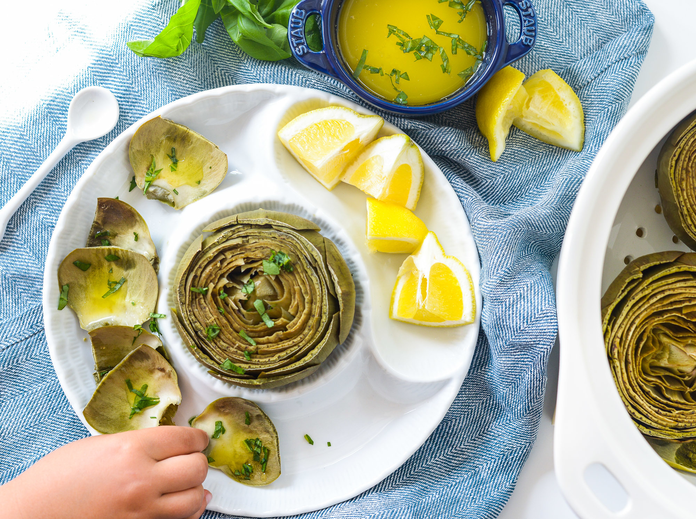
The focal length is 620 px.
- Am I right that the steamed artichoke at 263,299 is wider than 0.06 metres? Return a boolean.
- True
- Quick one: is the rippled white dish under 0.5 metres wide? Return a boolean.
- True
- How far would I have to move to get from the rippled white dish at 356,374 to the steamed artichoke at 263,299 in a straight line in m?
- Roughly 0.080 metres.
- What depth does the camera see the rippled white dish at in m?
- Roughly 0.367 metres.
